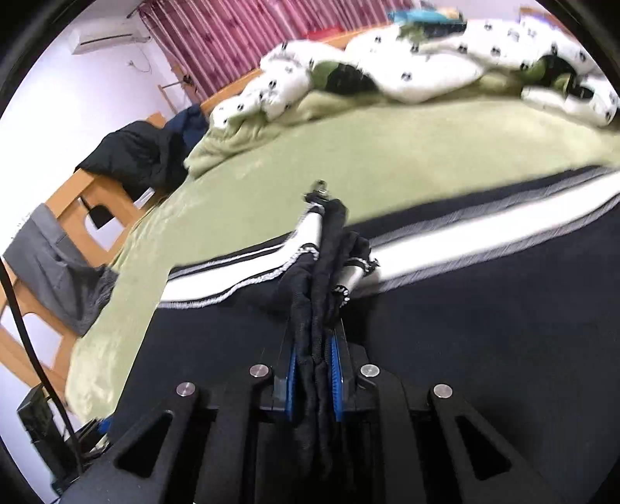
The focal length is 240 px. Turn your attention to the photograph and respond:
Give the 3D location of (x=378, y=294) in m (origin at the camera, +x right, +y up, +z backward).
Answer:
(0.044, -0.022, -0.163)

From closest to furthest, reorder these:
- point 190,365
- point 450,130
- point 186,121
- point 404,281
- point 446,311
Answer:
point 446,311, point 404,281, point 190,365, point 450,130, point 186,121

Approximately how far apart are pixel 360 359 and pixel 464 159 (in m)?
0.300

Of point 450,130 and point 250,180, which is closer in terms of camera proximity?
point 450,130

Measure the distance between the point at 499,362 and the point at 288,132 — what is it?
71.8cm

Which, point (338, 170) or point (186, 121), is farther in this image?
point (186, 121)

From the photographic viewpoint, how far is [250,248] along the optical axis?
0.265 meters

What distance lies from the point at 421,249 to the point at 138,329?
406 millimetres

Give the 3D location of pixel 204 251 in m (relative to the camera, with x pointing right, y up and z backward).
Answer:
(-0.176, 0.020, -0.352)

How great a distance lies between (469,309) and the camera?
126 mm

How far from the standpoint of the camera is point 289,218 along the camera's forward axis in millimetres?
306

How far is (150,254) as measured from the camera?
1.618 ft

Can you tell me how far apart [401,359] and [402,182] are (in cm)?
21.2

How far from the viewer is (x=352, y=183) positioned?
11.87 inches

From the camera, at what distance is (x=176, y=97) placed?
5.542ft

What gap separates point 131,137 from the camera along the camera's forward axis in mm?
651

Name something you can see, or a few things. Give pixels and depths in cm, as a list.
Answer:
- pants (484,330): 11.4 cm

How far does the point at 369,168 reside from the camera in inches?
12.29
